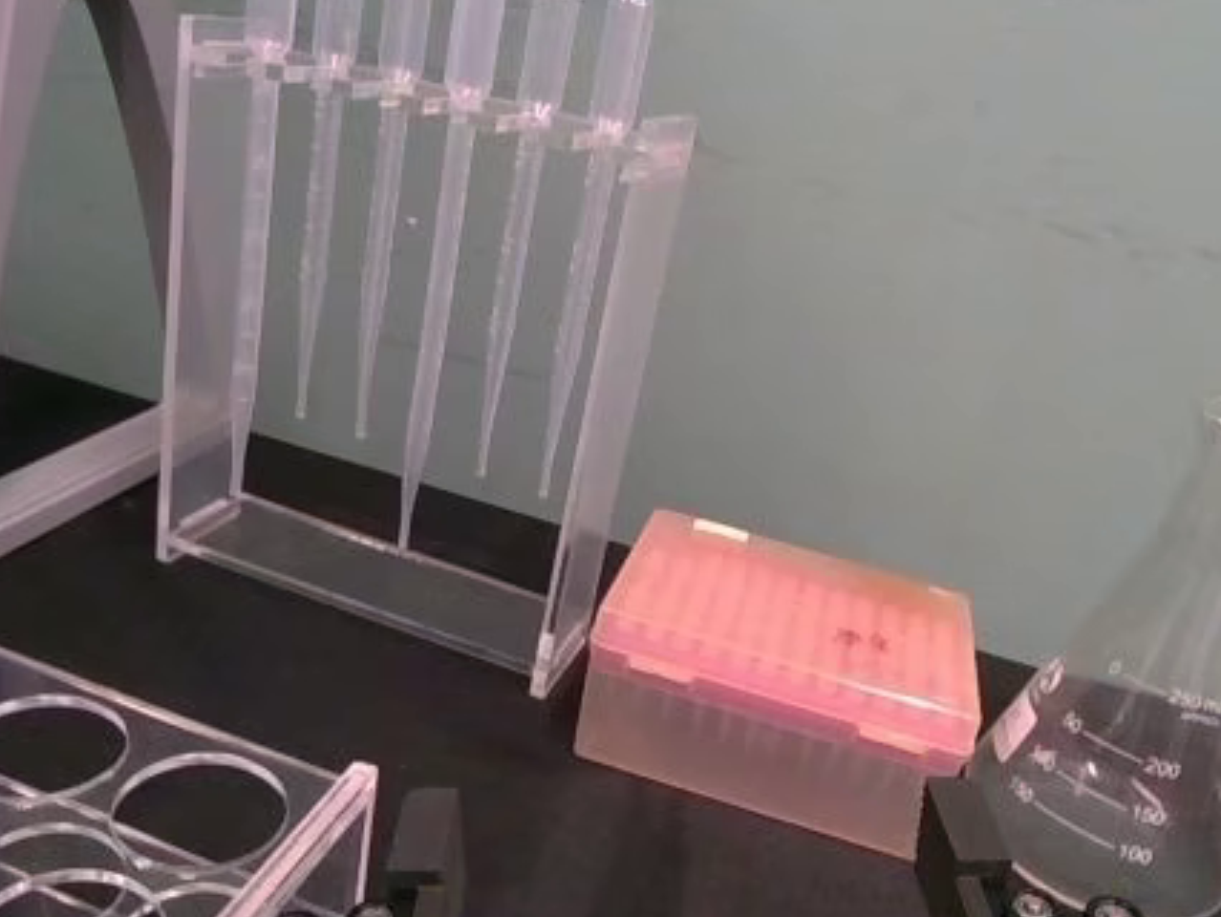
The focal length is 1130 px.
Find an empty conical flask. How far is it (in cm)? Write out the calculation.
Location: (1150, 726)
Endpoints: (1081, 906), (1216, 400)
Apparent size = √((1216 − 1081)² + (906 − 400)²) = 524 px
Physical size ≈ 15.1 cm
Depth = focal length × physical size / apparent size = 1130 × 15.1 / 524 = 32.6 cm
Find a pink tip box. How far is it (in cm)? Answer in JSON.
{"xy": [781, 671], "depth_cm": 32.7}
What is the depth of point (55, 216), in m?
0.872
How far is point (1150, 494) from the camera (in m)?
0.725
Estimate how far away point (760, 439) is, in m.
0.784
